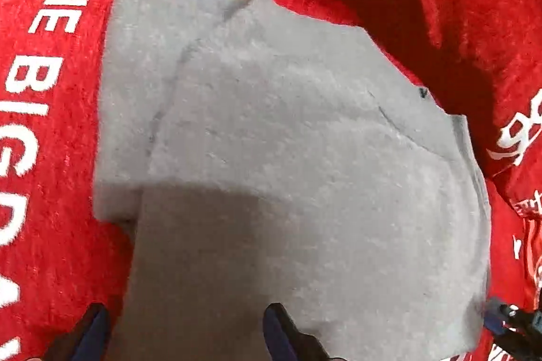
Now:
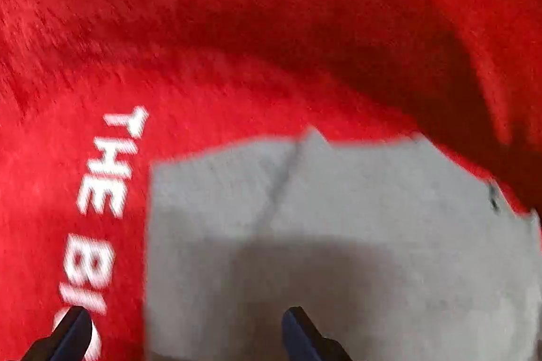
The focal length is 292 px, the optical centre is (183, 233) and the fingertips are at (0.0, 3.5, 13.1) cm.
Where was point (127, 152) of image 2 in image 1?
out of view
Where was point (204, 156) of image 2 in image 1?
out of view
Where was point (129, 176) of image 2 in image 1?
[85, 5]
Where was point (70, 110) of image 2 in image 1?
out of view
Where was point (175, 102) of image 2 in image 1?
out of view
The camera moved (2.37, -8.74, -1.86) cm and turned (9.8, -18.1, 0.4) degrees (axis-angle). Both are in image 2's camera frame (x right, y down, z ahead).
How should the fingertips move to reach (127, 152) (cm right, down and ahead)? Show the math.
Match in image 1: out of view, so can't triangulate
Depth ≈ 21.3 cm
Right of the camera ≈ -4.3 cm
Down from the camera ≈ -6.1 cm
From the fingertips = (right, down, depth) − fingertips = (-4.3, -6.1, 21.3) − (0.0, 3.5, 13.1) = (-4.3, -9.6, 8.2) cm
Between the fingers? no
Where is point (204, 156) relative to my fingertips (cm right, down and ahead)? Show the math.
Match in image 1: out of view, so can't triangulate
Depth ≈ 19.7 cm
Right of the camera = (x − centre x) × depth / focal length = (204 − 183) × 19.7 / 292 = 1.4 cm
Down from the camera = (y − centre y) × depth / focal length = (156 − 233) × 19.7 / 292 = -5.2 cm
From the fingertips = (right, down, depth) − fingertips = (1.4, -5.2, 19.7) − (0.0, 3.5, 13.1) = (1.4, -8.7, 6.6) cm
Between the fingers? no
